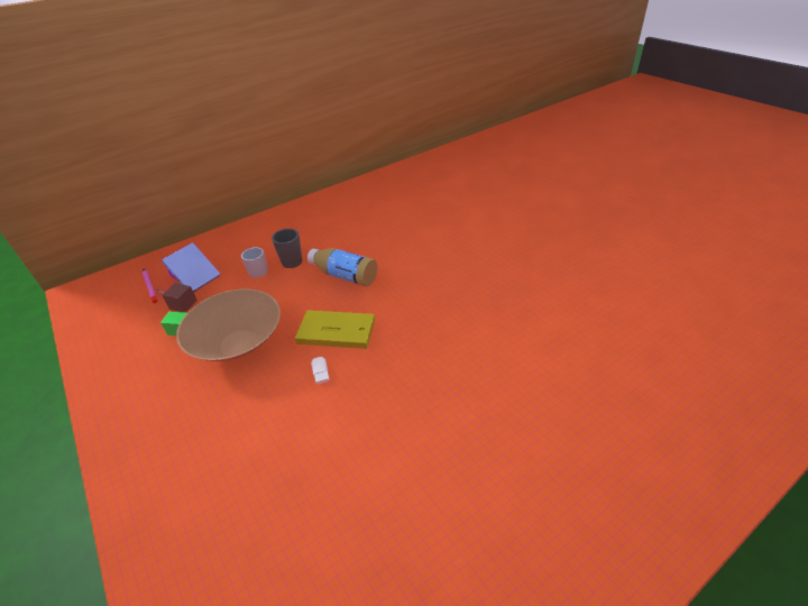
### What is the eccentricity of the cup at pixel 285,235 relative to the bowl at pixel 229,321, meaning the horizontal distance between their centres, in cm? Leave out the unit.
23.1

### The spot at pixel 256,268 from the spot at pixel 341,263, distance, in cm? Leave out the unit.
17.6

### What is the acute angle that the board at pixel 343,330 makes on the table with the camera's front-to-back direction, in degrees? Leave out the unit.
79

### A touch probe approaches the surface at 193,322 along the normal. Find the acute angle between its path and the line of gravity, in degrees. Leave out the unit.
50

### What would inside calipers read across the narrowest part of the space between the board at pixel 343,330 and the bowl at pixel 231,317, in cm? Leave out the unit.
3.7

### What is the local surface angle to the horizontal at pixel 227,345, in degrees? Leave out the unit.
1

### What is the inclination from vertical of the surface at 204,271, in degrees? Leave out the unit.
53

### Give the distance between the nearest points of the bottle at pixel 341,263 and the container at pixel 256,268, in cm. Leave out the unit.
8.4

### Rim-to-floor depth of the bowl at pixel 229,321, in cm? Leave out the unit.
5.0

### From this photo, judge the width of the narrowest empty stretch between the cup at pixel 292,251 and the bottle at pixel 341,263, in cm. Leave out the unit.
2.6

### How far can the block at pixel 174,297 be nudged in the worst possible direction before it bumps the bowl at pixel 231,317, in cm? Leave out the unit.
6.8

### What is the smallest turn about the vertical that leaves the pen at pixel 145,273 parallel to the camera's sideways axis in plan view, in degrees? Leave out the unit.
58

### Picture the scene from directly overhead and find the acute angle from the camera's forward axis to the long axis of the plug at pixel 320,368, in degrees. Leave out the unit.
14

